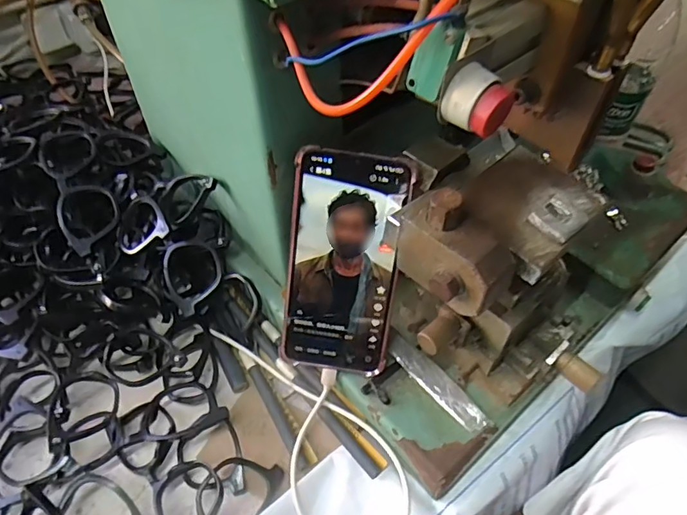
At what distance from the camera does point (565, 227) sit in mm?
292

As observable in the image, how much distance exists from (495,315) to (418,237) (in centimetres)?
8.7

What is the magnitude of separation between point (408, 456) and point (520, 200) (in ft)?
0.637

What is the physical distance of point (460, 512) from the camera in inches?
14.43

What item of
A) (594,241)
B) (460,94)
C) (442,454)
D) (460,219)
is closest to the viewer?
(460,94)

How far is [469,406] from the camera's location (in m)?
0.370

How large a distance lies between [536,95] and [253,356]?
0.304 metres

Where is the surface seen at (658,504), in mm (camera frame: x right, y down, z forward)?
(211, 165, 339)

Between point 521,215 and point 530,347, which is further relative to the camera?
point 530,347

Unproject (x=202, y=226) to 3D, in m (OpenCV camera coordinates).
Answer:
(-0.125, -0.027, 0.449)

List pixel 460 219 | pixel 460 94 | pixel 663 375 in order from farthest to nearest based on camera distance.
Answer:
pixel 663 375
pixel 460 219
pixel 460 94

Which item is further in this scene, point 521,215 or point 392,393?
point 392,393

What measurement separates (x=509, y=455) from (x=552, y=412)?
55 millimetres

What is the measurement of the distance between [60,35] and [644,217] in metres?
0.778

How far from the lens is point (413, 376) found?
1.255 feet

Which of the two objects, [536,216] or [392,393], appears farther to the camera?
[392,393]

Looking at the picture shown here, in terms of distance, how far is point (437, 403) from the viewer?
375 mm

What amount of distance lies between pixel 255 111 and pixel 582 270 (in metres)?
0.300

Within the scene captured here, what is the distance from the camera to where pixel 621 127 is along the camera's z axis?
1.764ft

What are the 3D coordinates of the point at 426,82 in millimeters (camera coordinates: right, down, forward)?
(33, -69, 201)

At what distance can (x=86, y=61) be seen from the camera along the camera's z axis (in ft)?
2.389

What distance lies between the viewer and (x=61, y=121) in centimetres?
48.7

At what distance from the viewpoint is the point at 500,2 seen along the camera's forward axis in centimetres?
21.8
